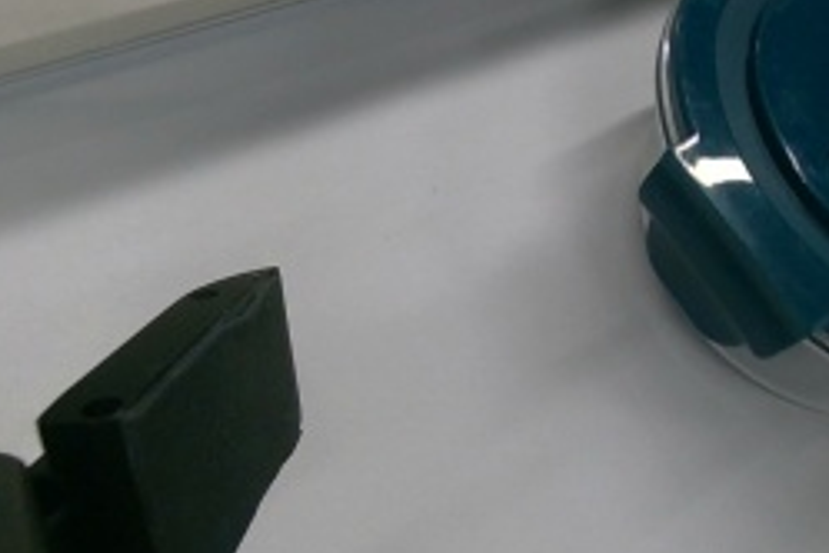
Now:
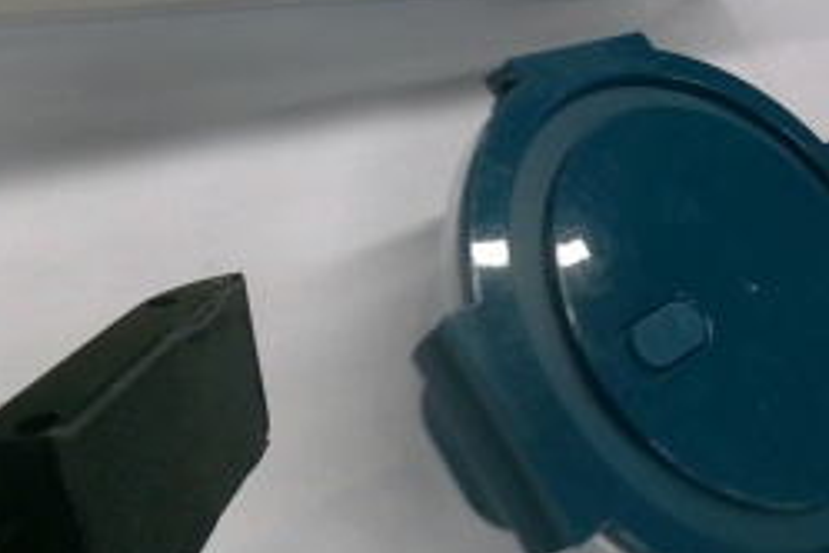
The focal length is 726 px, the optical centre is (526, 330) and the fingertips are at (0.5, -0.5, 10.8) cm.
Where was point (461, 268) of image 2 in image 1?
[676, 110]
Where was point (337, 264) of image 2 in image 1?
[555, 159]
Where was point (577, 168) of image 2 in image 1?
[774, 19]
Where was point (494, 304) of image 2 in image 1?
[709, 136]
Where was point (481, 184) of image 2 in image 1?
[685, 40]
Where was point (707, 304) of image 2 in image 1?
out of view
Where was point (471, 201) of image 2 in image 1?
[678, 54]
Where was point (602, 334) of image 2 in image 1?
[814, 159]
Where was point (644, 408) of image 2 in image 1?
out of view
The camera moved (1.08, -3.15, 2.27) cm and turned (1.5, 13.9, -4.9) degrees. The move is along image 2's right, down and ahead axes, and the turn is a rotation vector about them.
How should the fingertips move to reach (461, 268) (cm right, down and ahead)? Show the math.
Match in image 1: (676, 110)
Lens distortion: small
Without the rotation = (676, 110) rotated by (-1.5, -13.9, 4.9) degrees = (514, 141)
Shift in y = 141 - 268 = -127 px
Pixels from centre = 141 - 330 = -189 px
Depth = (focal length × move down - pixels from centre × move ahead) / shift = (726 × (-3.15) - (-189) × 2.27) / (-127) = (-2286.9 - (-429.03)) / (-127) = -1857.87 / (-127) = 14.6 cm
Right of the camera = (x - centre x) × depth / focal length = (461 - 526) × 14.6 / 726 = -1.3 cm
Down from the camera = (y - centre y) × depth / focal length = (268 - 330) × 14.6 / 726 = -1.2 cm
Offset = (right, down, depth) - fingertips = (-1.3, -1.2, 14.6) - (0.5, -0.5, 10.8) = (-1.8, -0.7, 3.8) cm
Would the fingertips close on that exact spot? no
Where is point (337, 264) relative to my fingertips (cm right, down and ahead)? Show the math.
Match in image 1: (555, 159)
Lens distortion: small
Without the rotation = (555, 159) rotated by (-1.5, -13.9, 4.9) degrees = (391, 172)
Shift in y = 172 - 264 = -92 px
Pixels from centre = 172 - 330 = -158 px
Depth = (focal length × move down - pixels from centre × move ahead) / shift = (726 × (-3.15) - (-158) × 2.27) / (-92) = (-2286.9 - (-358.66)) / (-92) = -1928.24 / (-92) = 21.0 cm
Right of the camera = (x - centre x) × depth / focal length = (337 - 526) × 21.0 / 726 = -5.5 cm
Down from the camera = (y - centre y) × depth / focal length = (264 - 330) × 21.0 / 726 = -1.9 cm
Offset = (right, down, depth) - fingertips = (-5.5, -1.9, 21.0) - (0.5, -0.5, 10.8) = (-6.0, -1.4, 10.2) cm
Would the fingertips close on that exact spot? no
